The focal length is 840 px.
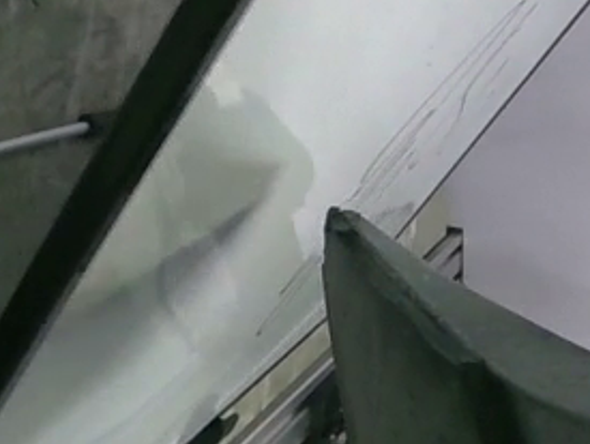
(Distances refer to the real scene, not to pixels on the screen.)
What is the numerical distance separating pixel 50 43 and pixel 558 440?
288 mm

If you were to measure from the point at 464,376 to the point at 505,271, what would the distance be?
0.865 meters

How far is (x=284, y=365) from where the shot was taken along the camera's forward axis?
1.819ft

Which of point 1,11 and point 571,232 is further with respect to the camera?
point 571,232

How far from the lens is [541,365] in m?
0.089

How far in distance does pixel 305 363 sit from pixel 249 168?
0.456 meters

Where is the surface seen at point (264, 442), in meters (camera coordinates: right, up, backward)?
(-0.020, -0.136, -0.541)

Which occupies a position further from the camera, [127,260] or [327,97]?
[327,97]

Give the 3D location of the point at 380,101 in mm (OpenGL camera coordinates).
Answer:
(20, 28, -199)

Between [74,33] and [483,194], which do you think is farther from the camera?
[483,194]

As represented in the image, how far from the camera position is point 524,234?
907mm

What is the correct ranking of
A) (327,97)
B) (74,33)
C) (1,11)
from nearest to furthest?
1. (327,97)
2. (1,11)
3. (74,33)

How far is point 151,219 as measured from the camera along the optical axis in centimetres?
11.6

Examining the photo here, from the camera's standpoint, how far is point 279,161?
15.9 cm

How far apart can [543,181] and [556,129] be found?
5.4 centimetres

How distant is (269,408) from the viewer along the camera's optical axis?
1.773 feet

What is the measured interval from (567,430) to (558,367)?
0.024 metres

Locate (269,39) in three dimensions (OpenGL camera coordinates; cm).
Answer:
(-0.3, 2.3, -10.5)

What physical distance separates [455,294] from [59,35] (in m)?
0.253

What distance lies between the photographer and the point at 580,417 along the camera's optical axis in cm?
6.8

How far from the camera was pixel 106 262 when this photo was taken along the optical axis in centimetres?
11.1

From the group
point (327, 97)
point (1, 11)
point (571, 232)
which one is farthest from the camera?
point (571, 232)

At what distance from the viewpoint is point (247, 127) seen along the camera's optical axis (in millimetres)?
126
